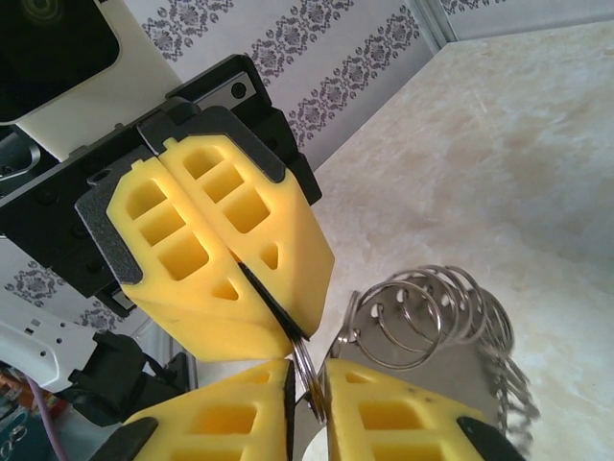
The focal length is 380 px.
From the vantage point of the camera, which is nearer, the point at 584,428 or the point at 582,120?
the point at 584,428

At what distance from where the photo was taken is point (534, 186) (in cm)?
36.8

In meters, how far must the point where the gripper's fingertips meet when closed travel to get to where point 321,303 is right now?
0.018

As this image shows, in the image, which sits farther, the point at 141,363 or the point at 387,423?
the point at 141,363

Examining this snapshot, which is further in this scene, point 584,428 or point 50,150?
point 584,428

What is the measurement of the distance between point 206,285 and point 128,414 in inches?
17.59

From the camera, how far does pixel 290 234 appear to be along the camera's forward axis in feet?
0.296

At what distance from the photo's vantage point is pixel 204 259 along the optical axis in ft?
0.317

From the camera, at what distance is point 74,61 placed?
0.107m

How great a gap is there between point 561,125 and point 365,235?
248 mm

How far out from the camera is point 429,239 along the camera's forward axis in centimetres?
41.4

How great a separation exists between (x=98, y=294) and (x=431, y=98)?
0.614m

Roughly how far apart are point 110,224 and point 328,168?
24.45 inches

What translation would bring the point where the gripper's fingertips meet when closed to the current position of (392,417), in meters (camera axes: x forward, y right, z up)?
(-0.022, 0.016, 0.000)

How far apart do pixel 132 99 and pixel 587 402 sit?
298mm

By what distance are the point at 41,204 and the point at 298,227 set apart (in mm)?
85

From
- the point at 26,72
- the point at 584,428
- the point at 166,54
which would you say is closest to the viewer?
the point at 26,72

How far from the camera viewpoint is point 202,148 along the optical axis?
10.9 centimetres

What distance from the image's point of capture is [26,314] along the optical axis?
1.289 feet

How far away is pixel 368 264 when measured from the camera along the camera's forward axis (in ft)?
1.480

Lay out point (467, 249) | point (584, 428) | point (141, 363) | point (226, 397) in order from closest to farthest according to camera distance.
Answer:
1. point (226, 397)
2. point (584, 428)
3. point (467, 249)
4. point (141, 363)

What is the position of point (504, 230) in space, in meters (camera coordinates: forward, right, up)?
(0.358, 0.188, 0.003)

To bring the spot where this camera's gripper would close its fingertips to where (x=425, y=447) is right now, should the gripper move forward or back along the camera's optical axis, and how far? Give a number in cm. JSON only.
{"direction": "back", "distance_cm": 3.6}

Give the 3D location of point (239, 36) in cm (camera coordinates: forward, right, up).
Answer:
(65.7, -11.9, 34.6)

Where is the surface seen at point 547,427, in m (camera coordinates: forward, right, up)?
(0.237, 0.152, -0.123)

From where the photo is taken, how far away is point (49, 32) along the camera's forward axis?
0.321 ft

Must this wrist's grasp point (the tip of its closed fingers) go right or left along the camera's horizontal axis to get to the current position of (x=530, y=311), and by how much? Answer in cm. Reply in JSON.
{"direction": "right", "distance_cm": 17.3}
